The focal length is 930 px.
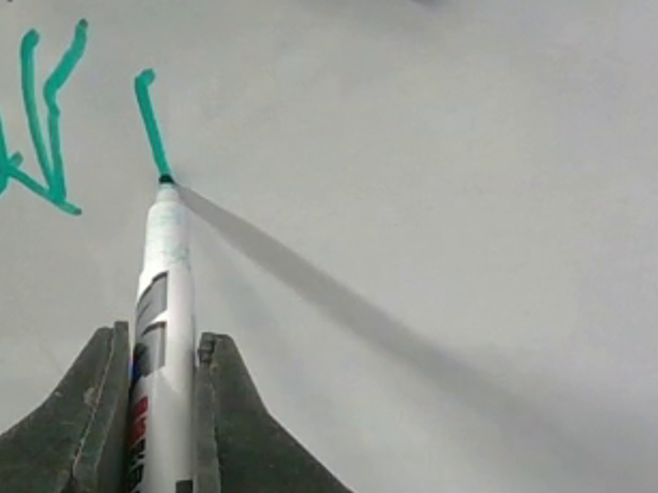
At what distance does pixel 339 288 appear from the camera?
196 mm

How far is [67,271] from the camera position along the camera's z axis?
0.700ft

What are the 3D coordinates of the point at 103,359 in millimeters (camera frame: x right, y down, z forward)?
(-31, 16, 126)

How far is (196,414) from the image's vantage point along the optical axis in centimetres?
10.9

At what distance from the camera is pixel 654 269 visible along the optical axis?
0.177 metres

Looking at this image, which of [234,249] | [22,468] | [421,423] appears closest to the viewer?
[22,468]

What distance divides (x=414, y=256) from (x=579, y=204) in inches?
1.28

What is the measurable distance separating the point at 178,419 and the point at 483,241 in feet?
0.276

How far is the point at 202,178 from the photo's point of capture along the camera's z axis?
0.606ft

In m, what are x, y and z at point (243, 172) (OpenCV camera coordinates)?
(-0.017, -0.014, 0.182)

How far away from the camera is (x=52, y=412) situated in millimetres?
105

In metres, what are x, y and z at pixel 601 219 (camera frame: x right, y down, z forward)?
(0.048, -0.005, 0.173)

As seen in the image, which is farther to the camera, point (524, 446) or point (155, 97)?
point (524, 446)

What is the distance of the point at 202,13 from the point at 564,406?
11.1 centimetres

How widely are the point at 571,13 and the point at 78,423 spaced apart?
0.323 ft

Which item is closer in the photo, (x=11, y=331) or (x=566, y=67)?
(x=566, y=67)

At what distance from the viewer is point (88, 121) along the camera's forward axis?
0.182m

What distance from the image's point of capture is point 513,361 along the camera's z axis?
0.653 ft

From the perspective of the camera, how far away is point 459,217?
17.9cm

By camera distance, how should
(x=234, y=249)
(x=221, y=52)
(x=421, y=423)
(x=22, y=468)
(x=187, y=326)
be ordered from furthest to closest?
1. (x=421, y=423)
2. (x=234, y=249)
3. (x=221, y=52)
4. (x=187, y=326)
5. (x=22, y=468)

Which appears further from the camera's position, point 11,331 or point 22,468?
point 11,331

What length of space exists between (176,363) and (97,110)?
72 millimetres
